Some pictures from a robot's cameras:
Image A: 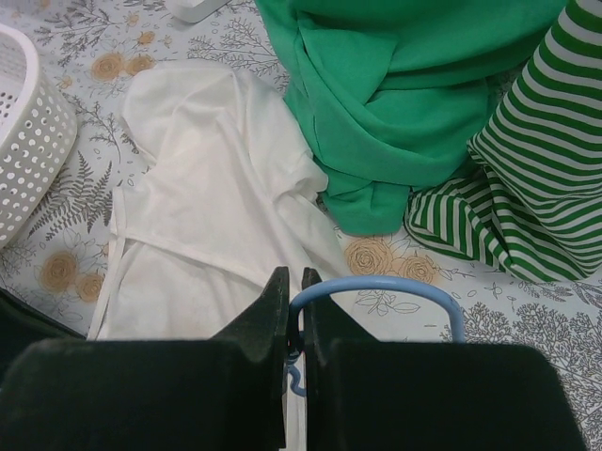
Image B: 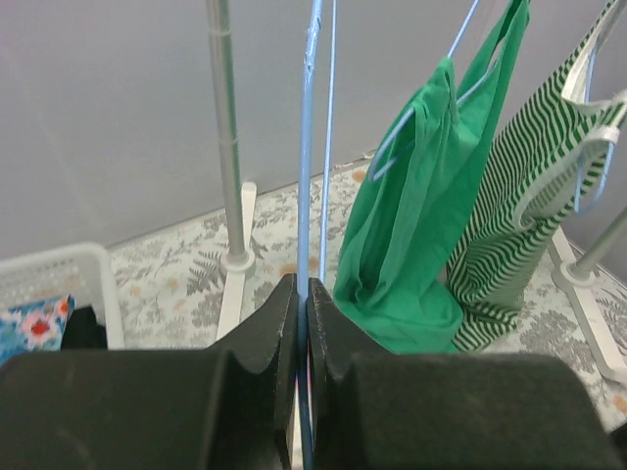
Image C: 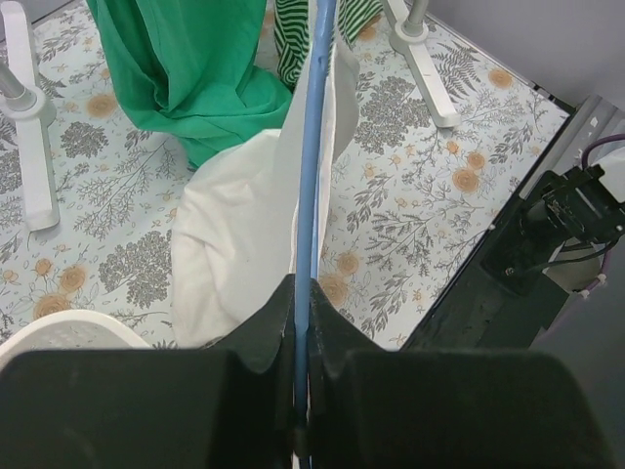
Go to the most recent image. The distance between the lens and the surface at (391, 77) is 60.6 centimeters.
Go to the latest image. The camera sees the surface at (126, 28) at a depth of 33.1 centimeters.
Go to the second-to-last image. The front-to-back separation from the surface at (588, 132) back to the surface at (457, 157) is 9.5 centimeters.
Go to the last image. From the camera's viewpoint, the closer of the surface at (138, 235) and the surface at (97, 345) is the surface at (97, 345).
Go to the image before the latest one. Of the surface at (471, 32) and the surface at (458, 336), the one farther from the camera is the surface at (471, 32).
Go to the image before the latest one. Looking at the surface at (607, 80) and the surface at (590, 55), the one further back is the surface at (607, 80).
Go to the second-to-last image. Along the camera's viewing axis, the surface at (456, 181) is 49.6 centimeters out.
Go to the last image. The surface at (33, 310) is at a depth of 43.5 centimeters.
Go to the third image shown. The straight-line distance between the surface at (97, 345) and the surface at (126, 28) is 31.2 centimeters.
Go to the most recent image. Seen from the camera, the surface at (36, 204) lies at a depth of 45.7 centimeters.
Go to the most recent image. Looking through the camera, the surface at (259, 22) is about 46.1 centimeters away.
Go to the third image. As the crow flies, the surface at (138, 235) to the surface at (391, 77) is 44.7 centimeters.
